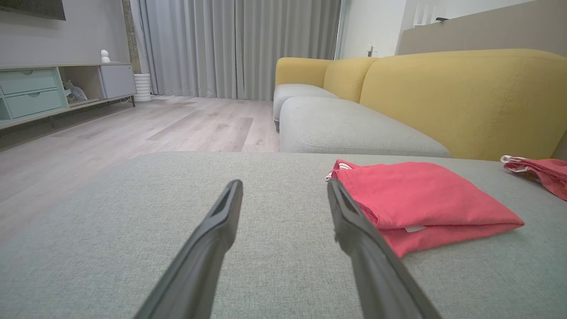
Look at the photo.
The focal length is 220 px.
z offset point <121, 105> from point <183, 149> - 114.2 centimetres
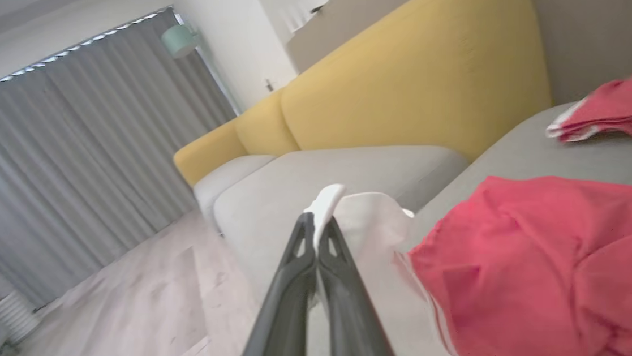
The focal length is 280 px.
z offset point <232, 309> from point <412, 200> - 51.2 centimetres
